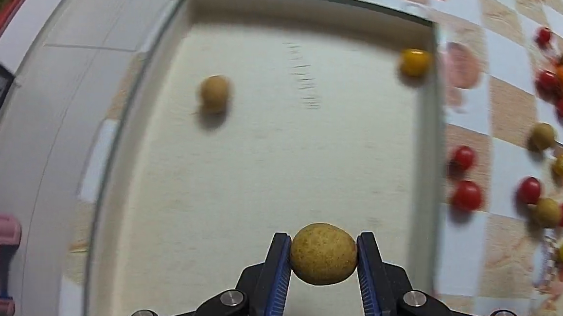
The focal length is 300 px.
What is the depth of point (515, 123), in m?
0.23
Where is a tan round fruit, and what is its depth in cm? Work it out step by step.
Pixel: (322, 257)
Endpoints: (290, 254), (356, 254)
Apparent size = 356 - 290 = 66 px
True size ~ 2.5 cm
Depth = focal length * true size / apparent size = 300 * 2.5 / 66 = 11.4 cm
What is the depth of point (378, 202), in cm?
19.8
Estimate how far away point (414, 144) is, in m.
0.21
